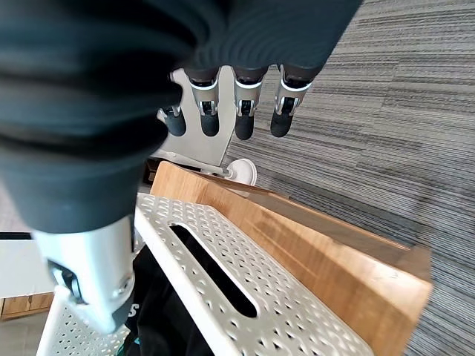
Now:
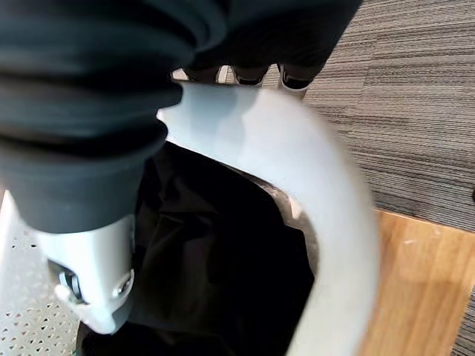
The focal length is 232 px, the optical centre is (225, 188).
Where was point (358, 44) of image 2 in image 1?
[381, 64]
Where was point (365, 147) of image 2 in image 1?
[377, 167]
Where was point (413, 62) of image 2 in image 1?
[433, 88]
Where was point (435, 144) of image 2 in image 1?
[445, 172]
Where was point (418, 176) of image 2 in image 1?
[425, 200]
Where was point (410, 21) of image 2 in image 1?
[434, 47]
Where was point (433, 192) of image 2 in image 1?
[437, 217]
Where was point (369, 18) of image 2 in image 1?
[393, 40]
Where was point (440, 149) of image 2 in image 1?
[450, 176]
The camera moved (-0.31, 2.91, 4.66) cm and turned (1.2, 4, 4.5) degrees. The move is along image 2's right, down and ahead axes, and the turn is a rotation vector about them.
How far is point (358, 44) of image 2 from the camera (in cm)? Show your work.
In image 1: (381, 64)
Lens distortion: small
With the camera's turn undone = (381, 64) rotated by (-1.2, -4, -4.5) degrees = (348, 65)
Shift in y = 65 - 44 = 21 px
Pixels from centre = 65 - 188 = -123 px
Depth = (focal length * move down - pixels from centre * move ahead) / shift = (232 * 2.91 - (-123) * 4.66) / 21 = (675.12 - (-573.18)) / 21 = 1248.3 / 21 = 59.4 cm
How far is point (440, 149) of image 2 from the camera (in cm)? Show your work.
In image 1: (450, 176)
Lens distortion: small
With the camera's turn undone = (450, 176) rotated by (-1.2, -4, -4.5) degrees = (419, 166)
Shift in x = 419 - 440 = -21 px
Pixels from centre = 419 - 225 = 194 px
Depth = (focal length * move right - pixels from centre * move ahead) / shift = (232 * (-0.31) - 194 * 4.66) / (-21) = (-71.92 - 904.04) / (-21) = -975.96 / (-21) = 46.5 cm
